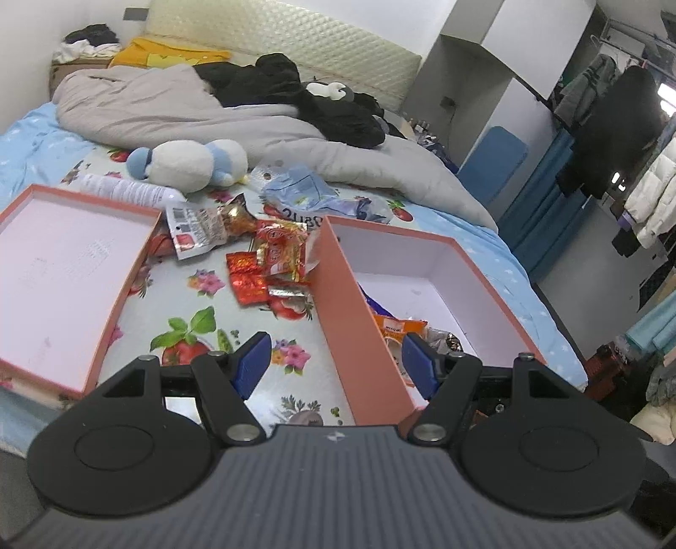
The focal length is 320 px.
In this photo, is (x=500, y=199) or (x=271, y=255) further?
(x=500, y=199)

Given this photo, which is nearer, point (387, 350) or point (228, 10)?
point (387, 350)

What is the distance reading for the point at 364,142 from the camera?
3.284ft

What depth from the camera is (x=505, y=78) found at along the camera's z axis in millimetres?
1628

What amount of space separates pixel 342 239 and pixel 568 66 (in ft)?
8.158

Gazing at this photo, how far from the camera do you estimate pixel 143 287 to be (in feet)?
1.319

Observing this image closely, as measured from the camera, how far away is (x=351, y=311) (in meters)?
0.409

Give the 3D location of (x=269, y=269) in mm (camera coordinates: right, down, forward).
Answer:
(-113, 7, 515)

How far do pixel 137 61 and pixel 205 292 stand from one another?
1578 mm

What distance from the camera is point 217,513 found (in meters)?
0.037

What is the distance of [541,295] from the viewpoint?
2268 mm

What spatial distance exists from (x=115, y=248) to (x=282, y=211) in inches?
14.01

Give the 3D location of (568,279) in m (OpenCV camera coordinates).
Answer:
(1.845, 0.116, 2.041)

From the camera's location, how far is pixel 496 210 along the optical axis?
2447 mm

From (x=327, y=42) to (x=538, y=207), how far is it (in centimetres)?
201.6

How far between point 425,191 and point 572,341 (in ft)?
6.496

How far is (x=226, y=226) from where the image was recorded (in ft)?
1.717

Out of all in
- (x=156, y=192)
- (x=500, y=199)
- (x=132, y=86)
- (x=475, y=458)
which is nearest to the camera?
(x=475, y=458)

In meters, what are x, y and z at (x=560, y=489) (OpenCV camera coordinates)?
(0.040, 0.041, 0.035)

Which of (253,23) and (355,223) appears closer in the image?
(355,223)

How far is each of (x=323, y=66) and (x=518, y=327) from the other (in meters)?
1.928

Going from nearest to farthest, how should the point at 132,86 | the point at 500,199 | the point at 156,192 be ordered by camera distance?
the point at 156,192
the point at 132,86
the point at 500,199

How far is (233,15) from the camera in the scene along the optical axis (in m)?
1.389
